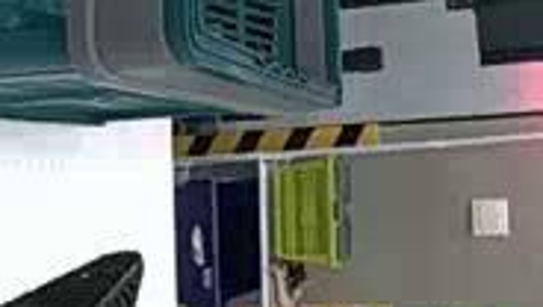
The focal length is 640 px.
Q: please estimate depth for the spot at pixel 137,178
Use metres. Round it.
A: Approximately 0.7 m
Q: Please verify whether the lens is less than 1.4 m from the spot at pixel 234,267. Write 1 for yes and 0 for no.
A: 0
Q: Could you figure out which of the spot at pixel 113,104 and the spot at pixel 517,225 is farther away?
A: The spot at pixel 517,225
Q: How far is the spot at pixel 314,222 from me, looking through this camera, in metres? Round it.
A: Approximately 2.1 m
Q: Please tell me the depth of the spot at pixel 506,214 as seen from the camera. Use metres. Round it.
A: Approximately 2.1 m
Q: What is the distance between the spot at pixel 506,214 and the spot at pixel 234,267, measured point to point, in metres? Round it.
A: Approximately 0.9 m
